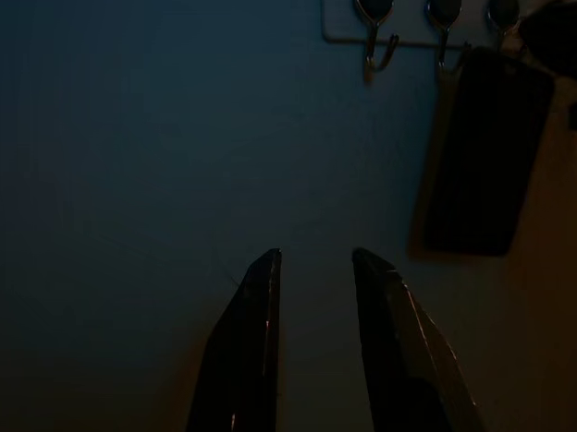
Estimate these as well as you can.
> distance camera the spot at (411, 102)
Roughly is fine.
~0.20 m
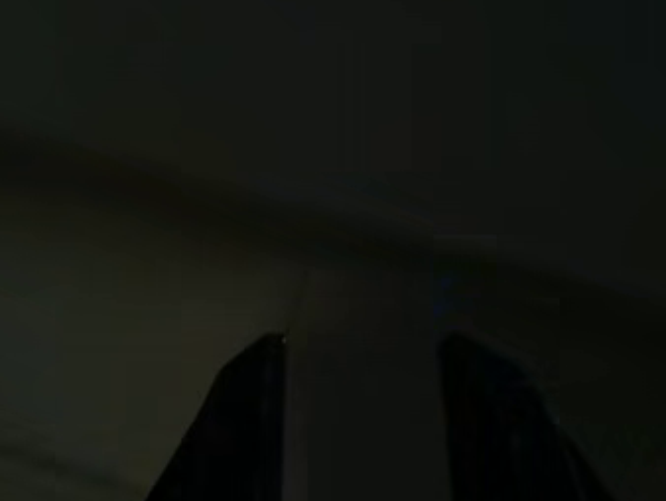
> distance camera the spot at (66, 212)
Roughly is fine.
~0.81 m
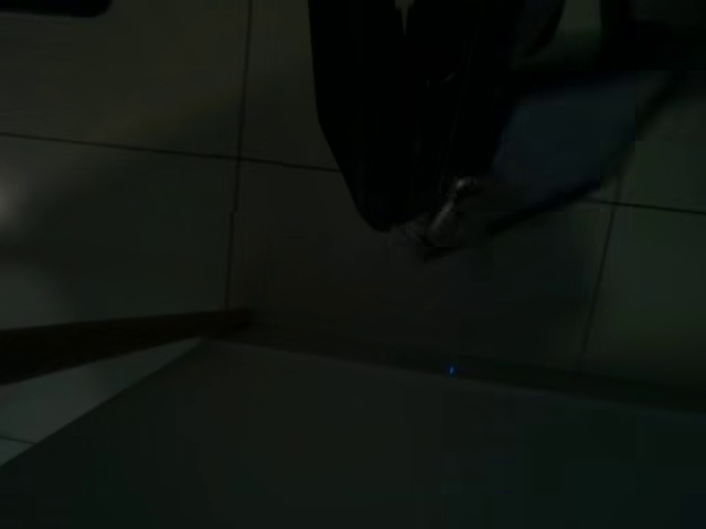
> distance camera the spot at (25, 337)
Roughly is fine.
~0.36 m
